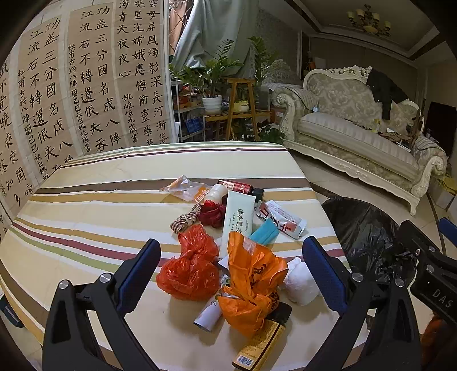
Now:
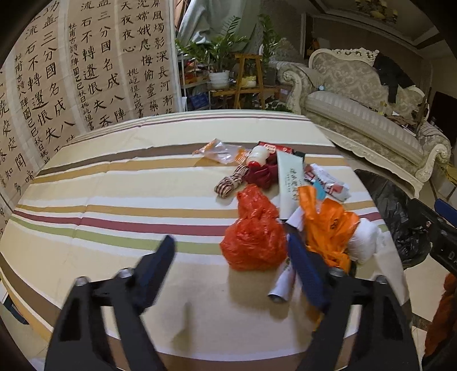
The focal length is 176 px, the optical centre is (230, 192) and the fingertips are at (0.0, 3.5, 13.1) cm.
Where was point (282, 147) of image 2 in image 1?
[240, 185]
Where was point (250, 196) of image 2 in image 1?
[190, 237]
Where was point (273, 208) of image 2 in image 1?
[213, 248]
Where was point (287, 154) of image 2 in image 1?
[239, 194]
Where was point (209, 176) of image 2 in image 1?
[172, 212]
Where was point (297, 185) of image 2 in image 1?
[241, 226]
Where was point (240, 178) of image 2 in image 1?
[194, 217]
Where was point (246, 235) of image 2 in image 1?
[172, 272]
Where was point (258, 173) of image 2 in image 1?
[209, 213]
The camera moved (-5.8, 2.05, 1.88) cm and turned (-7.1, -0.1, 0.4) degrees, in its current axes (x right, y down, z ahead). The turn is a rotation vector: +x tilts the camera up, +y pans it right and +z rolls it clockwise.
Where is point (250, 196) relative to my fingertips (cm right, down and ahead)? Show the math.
In image 1: (190, 237)
Lens distortion: small
Without the rotation = (190, 237) rotated by (7.1, 0.1, -0.4) degrees = (191, 215)
Parallax in x = 191 - 250 = -59 px
Pixels from centre = 191 - 230 = -39 px
Depth = (focal length * move right - pixels from centre * move ahead) / parallax = (176 * (-5.8) - (-39) * 1.88) / (-59) = (-1020.8 - (-73.32)) / (-59) = -947.48 / (-59) = 16.1 cm
Right of the camera = (x - centre x) * depth / focal length = (250 - 230) * 16.1 / 176 = 1.8 cm
Down from the camera = (y - centre y) * depth / focal length = (196 - 192) * 16.1 / 176 = 0.4 cm
From the fingertips = (right, down, depth) - fingertips = (1.8, 0.4, 16.1) - (0.0, 3.5, 13.1) = (1.8, -3.1, 3.0) cm
Between the fingers? no
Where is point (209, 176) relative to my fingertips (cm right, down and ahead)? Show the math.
In image 1: (172, 212)
Lens distortion: too large to triangulate
Depth by eye: about 22.7 cm
Right of the camera = (x - centre x) * depth / focal length = (209 - 230) * 22.7 / 176 = -2.7 cm
Down from the camera = (y - centre y) * depth / focal length = (176 - 192) * 22.7 / 176 = -2.1 cm
From the fingertips = (right, down, depth) - fingertips = (-2.7, -2.1, 22.7) - (0.0, 3.5, 13.1) = (-2.7, -5.6, 9.6) cm
Between the fingers? no
